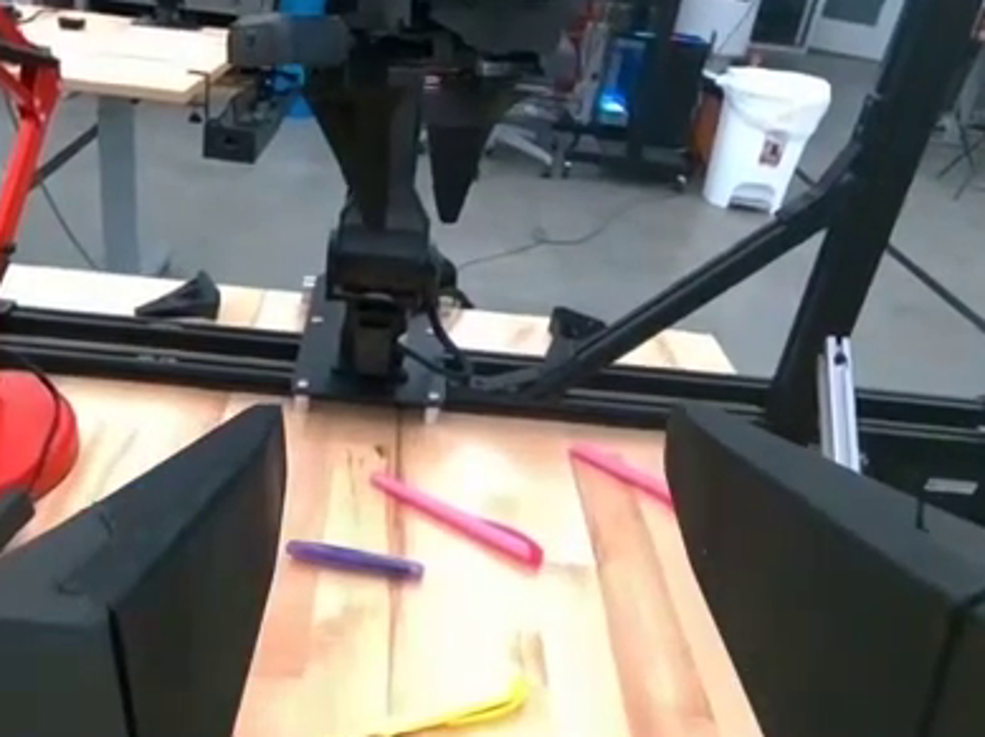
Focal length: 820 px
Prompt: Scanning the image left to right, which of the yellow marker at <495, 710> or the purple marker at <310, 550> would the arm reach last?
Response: The yellow marker

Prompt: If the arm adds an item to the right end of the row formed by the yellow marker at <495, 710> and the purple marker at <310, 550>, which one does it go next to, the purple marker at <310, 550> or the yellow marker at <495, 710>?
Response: The yellow marker

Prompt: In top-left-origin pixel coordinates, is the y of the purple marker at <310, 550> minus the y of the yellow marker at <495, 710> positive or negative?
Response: Negative

